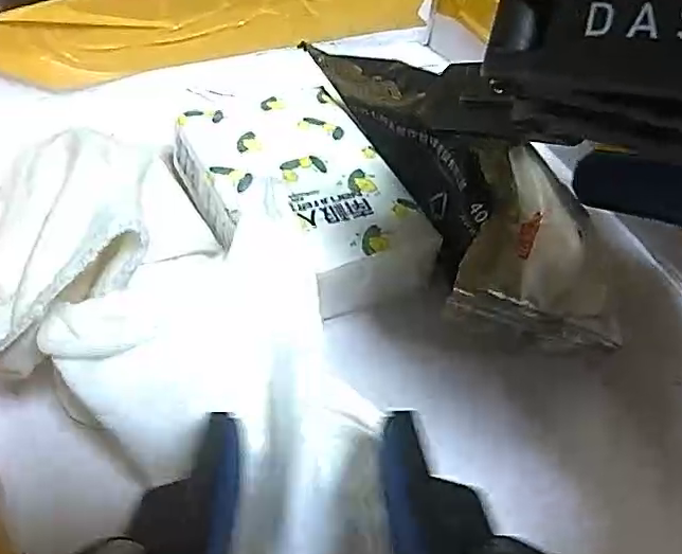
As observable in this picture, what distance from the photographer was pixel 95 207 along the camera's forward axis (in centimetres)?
12.9

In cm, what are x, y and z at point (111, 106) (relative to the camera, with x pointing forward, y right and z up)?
(21.7, -8.1, 6.0)

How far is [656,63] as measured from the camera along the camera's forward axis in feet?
0.264

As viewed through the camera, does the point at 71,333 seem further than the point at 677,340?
No

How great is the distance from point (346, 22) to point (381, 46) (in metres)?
0.023

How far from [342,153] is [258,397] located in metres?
0.084

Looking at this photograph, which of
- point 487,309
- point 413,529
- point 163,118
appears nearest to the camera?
point 413,529

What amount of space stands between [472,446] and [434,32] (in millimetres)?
198

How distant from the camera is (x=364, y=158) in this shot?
0.618ft

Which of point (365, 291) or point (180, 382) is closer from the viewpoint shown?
point (180, 382)

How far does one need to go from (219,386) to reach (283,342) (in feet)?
0.056

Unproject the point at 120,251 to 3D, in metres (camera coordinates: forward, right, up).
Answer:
(0.129, -0.045, 0.005)

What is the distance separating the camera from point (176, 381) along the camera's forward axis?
12.6 cm

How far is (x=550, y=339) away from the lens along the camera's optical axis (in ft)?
0.591

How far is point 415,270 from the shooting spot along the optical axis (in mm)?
179

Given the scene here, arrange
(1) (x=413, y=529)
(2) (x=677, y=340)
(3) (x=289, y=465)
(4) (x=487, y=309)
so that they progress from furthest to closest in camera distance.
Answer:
1. (2) (x=677, y=340)
2. (4) (x=487, y=309)
3. (3) (x=289, y=465)
4. (1) (x=413, y=529)

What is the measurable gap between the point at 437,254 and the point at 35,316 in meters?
0.107

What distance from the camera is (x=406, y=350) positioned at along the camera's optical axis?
178 mm

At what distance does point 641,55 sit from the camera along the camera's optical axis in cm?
8.2

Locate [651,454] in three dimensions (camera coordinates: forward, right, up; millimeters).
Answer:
(169, 90, -51)

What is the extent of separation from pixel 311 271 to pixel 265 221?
0.016 metres

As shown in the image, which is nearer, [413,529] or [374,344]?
[413,529]

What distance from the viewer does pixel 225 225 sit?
169 mm
